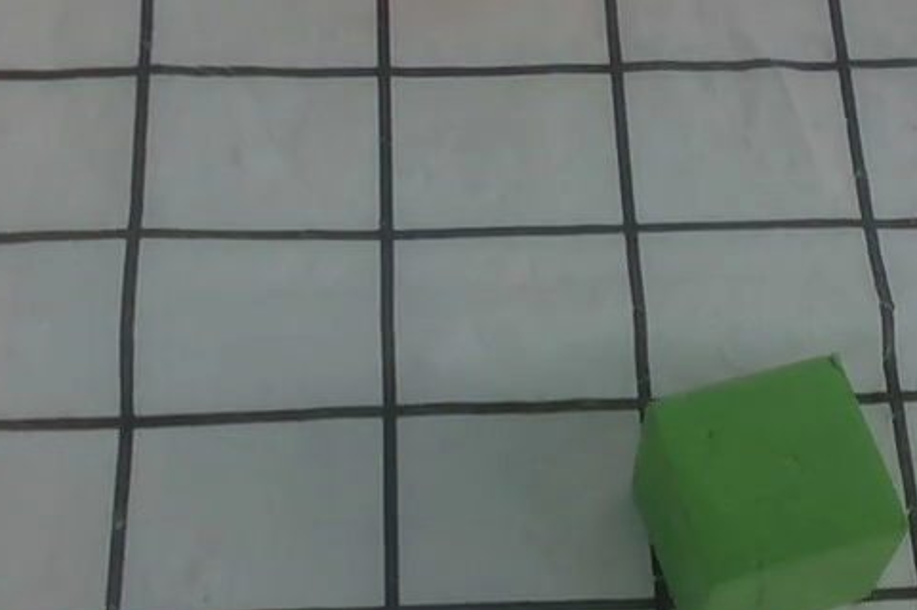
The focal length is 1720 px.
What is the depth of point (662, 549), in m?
0.31
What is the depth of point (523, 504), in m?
0.32
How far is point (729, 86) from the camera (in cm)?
36.8
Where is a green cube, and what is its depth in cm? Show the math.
Position in the image: (763, 490)
Opposite edges: (649, 532), (885, 465)
Apparent span = sqrt((885 - 649)^2 + (532 - 465)^2) = 245 px
Actual span: about 4.3 cm
Depth = focal length * actual span / apparent span = 1720 * 4.3 / 245 = 30.2 cm
